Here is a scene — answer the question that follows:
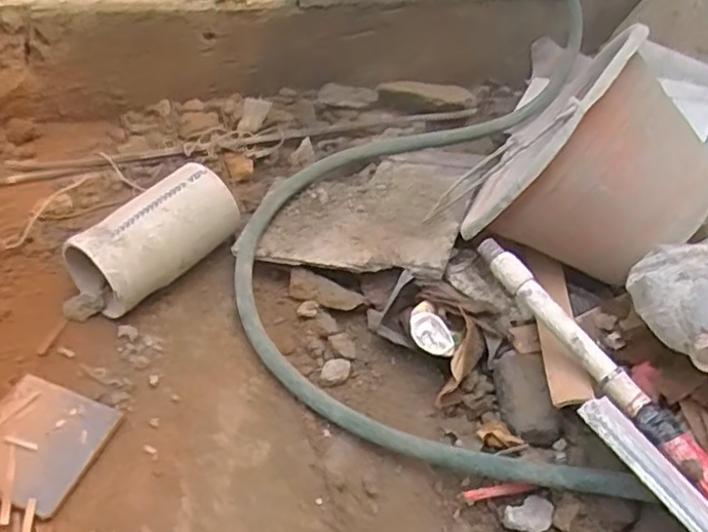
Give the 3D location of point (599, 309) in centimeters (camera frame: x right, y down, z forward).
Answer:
(24.6, 4.4, 67.4)

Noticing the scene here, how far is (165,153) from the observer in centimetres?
85.2

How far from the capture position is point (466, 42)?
3.297ft

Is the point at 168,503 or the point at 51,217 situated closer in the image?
the point at 168,503

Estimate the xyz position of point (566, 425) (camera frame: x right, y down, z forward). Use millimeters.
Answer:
(193, 145, 610)

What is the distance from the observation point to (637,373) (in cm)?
61.6

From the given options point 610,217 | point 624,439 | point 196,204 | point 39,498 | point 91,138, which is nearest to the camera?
point 624,439

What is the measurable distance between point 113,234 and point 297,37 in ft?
1.36

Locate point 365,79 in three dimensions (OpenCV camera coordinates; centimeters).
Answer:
(1.8, -28.2, 101.8)

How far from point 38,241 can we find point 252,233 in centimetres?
23.9

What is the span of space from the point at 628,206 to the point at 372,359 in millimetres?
288

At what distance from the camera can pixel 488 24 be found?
99.2 centimetres

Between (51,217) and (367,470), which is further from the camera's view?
(51,217)

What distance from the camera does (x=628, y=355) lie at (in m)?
0.63

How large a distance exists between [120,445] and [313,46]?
597 millimetres

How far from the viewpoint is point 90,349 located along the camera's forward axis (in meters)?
0.68

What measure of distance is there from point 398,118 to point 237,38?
24.2cm

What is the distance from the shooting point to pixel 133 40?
87.1 cm

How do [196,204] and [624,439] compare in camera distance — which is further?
[196,204]

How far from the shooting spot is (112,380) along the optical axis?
65.4 cm

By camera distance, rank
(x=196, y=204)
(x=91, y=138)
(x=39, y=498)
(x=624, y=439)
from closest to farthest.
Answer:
(x=624, y=439) < (x=39, y=498) < (x=196, y=204) < (x=91, y=138)

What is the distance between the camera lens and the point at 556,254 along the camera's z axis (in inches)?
25.63

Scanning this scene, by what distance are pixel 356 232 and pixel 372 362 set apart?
14.6 centimetres
